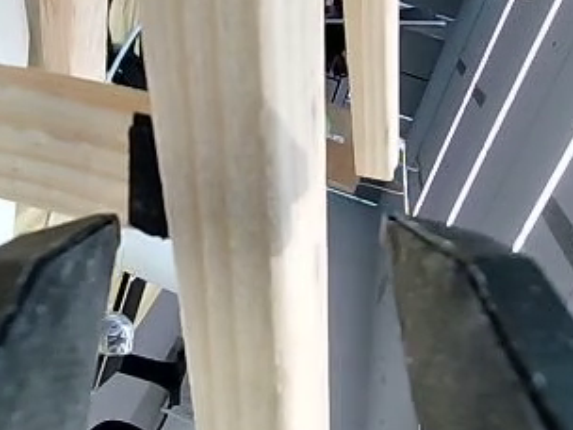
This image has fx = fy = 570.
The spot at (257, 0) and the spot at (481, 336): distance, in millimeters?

51 mm.

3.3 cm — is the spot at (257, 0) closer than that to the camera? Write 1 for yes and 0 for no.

0

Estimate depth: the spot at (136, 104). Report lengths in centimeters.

10.6 cm.

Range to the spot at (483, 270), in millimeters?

75 mm.

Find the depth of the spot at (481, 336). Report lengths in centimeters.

6.8 cm.

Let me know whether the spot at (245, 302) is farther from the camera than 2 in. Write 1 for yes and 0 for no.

1

